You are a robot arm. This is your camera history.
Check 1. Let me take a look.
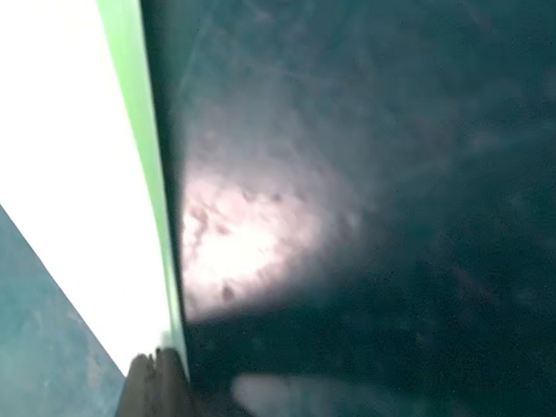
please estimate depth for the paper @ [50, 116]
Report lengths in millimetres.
89

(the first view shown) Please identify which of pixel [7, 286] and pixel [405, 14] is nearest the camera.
pixel [405, 14]

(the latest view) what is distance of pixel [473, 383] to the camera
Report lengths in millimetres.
78

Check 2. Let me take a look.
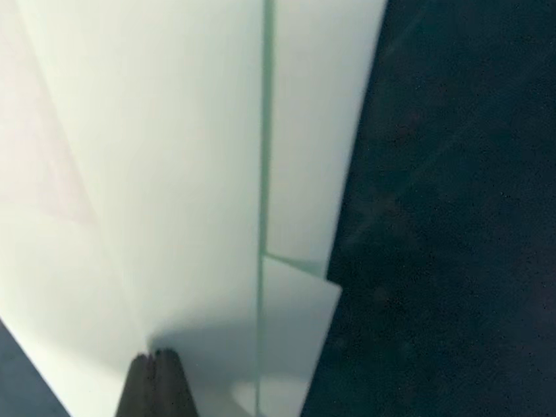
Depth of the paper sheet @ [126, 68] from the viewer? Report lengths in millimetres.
72

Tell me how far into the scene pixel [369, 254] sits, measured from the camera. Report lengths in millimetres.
85

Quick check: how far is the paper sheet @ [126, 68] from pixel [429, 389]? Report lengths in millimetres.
74

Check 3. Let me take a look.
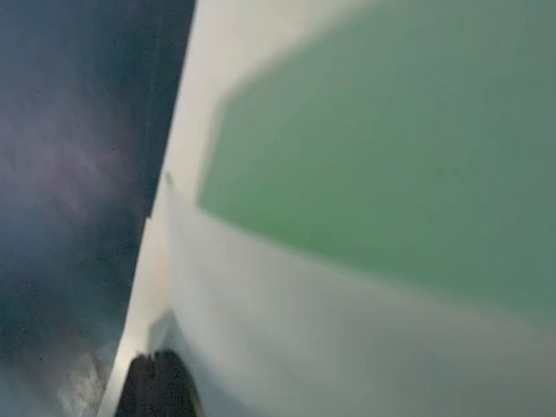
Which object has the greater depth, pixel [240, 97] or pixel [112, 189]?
pixel [112, 189]

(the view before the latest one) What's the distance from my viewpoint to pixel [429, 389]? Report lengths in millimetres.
94

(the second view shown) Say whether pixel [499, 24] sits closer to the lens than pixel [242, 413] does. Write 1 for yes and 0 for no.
1

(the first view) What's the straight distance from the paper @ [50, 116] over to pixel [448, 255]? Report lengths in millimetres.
78

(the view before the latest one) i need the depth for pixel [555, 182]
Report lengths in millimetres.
78

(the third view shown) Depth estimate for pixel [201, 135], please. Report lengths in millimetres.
67

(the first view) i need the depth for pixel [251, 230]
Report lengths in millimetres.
83

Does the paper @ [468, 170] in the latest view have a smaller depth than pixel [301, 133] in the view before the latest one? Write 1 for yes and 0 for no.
1

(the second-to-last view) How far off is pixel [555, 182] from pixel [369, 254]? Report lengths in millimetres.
27

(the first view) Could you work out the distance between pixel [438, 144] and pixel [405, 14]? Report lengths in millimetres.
17

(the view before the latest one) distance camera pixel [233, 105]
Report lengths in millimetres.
75

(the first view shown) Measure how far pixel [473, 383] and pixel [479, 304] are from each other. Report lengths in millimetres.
11

